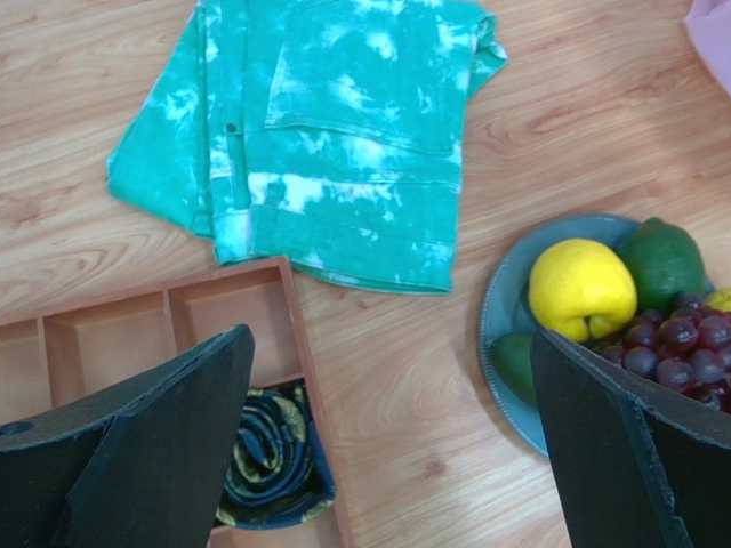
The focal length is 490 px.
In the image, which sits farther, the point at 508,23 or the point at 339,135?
the point at 508,23

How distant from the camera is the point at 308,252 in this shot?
1.261 ft

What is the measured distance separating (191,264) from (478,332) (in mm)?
242

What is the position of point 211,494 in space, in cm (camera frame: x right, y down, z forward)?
(-3.6, 5.3, 11.9)

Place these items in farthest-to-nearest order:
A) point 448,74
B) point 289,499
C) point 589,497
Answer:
point 448,74, point 289,499, point 589,497

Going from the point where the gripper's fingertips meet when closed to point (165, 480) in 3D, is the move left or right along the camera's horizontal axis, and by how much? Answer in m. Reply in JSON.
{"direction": "left", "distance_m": 0.046}

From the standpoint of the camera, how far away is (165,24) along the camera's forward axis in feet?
1.531

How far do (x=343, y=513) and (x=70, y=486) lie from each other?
295 millimetres

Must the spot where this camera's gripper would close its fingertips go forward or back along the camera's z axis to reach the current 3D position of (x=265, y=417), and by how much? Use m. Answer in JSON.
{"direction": "forward", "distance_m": 0.184}

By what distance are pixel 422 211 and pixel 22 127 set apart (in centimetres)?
34.6

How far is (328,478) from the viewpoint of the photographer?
0.314 m

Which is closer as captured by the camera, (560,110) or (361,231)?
(361,231)

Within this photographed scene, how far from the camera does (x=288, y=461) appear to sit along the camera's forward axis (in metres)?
0.327

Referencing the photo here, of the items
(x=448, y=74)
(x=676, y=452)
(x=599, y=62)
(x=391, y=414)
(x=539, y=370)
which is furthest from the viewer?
(x=599, y=62)

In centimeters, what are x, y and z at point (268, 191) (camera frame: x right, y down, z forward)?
(-7.4, -6.4, 38.9)

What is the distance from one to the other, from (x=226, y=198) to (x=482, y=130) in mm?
239

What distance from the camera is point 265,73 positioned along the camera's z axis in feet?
1.402

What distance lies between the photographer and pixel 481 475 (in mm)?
379

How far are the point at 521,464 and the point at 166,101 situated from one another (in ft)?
1.366

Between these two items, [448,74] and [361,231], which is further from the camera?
[448,74]

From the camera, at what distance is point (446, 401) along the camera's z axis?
393 mm

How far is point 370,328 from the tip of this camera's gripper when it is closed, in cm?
25.7

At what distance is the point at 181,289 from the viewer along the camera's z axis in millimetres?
369

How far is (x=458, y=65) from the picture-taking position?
43.3cm

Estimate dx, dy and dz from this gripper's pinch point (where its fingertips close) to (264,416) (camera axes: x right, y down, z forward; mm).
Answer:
(-75, 76, 185)

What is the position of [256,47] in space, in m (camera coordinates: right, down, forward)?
(-0.094, -0.197, 0.435)

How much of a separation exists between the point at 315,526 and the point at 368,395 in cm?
10.2
